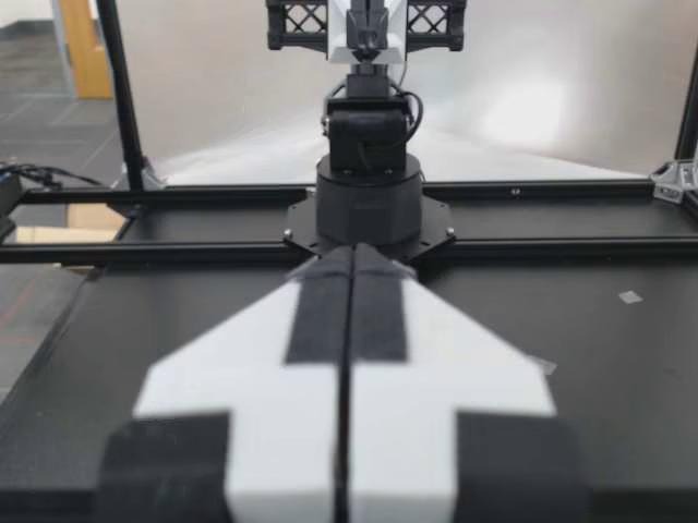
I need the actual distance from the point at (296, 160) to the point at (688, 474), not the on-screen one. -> 70.4 centimetres.
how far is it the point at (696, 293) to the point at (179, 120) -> 71.4 centimetres.
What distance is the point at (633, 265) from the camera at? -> 80.1 centimetres.
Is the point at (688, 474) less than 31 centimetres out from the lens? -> Nope.
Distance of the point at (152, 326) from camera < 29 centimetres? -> Nope.
